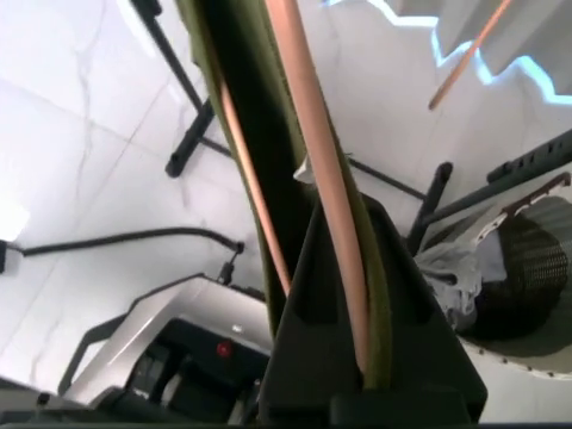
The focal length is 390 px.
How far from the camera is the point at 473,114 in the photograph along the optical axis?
3.795 feet

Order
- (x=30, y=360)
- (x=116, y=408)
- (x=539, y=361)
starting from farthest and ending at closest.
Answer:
(x=30, y=360), (x=539, y=361), (x=116, y=408)

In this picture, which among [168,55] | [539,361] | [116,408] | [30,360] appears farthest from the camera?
[30,360]

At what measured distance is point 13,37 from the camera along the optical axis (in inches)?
49.24

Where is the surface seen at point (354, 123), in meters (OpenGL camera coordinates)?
(0.210, 0.279, -1.166)

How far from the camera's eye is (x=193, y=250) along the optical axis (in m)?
1.126

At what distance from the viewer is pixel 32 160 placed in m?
1.181

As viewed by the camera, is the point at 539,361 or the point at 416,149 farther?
the point at 416,149

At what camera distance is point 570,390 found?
1.013 m

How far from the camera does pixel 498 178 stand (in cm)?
65.1

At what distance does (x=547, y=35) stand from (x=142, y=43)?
118.6 cm

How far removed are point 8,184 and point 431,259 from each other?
118.4 centimetres

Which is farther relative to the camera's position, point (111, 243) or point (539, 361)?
point (111, 243)

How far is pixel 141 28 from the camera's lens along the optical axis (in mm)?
1238

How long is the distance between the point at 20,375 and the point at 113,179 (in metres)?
0.579

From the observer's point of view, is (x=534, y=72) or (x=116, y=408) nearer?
(x=116, y=408)

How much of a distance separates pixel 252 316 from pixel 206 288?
4.58 inches

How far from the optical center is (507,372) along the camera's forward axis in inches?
40.40

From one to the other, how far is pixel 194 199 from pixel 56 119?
1.608ft

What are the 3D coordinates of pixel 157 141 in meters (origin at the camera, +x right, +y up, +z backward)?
(-0.380, 0.220, -1.180)

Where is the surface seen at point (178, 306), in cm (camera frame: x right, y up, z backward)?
(-23.2, -20.0, -85.4)

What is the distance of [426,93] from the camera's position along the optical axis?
1173mm

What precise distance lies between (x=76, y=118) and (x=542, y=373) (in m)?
1.334
